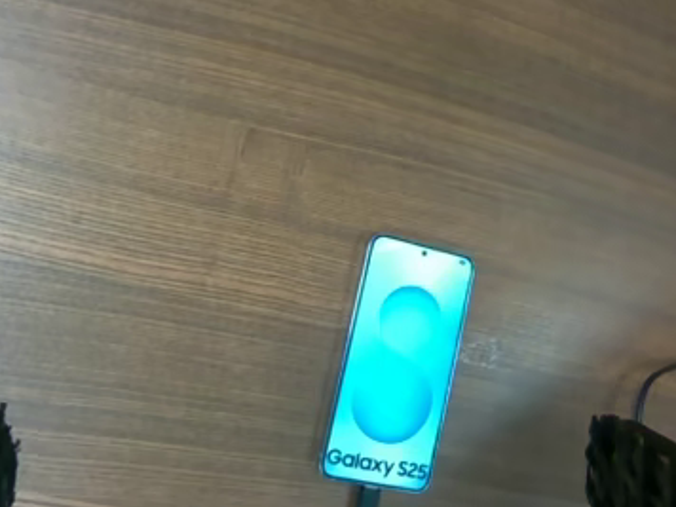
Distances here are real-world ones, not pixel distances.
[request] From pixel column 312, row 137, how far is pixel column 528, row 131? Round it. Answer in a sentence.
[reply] Going straight from pixel column 312, row 137 to pixel column 528, row 131 covers 15 centimetres.
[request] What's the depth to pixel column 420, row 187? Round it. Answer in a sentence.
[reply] The camera is separated from pixel column 420, row 187 by 39 centimetres.
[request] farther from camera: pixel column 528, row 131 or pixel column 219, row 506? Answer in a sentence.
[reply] Of pixel column 528, row 131 and pixel column 219, row 506, the more distant from the viewpoint is pixel column 528, row 131.
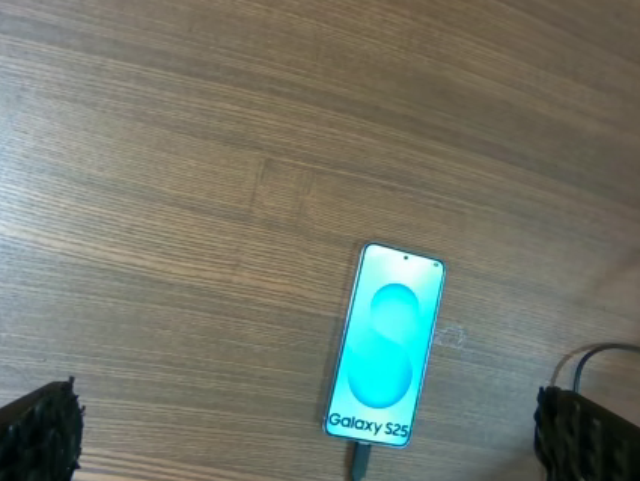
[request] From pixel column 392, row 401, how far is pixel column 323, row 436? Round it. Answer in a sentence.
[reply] Going straight from pixel column 392, row 401 to pixel column 323, row 436 covers 6 centimetres.
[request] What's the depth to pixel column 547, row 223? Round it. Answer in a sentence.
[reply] The camera is separated from pixel column 547, row 223 by 42 centimetres.
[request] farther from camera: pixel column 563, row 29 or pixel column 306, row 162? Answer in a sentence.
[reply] Of pixel column 563, row 29 and pixel column 306, row 162, the more distant from the viewpoint is pixel column 563, row 29.
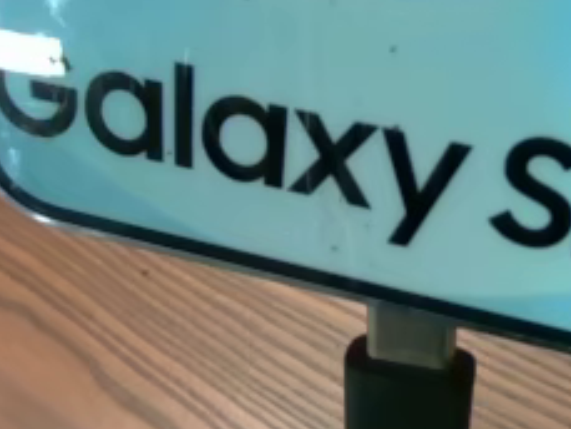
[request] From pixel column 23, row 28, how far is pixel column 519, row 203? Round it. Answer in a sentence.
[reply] Going straight from pixel column 23, row 28 to pixel column 519, row 203 covers 4 centimetres.
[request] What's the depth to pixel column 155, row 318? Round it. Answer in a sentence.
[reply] The camera is separated from pixel column 155, row 318 by 46 centimetres.
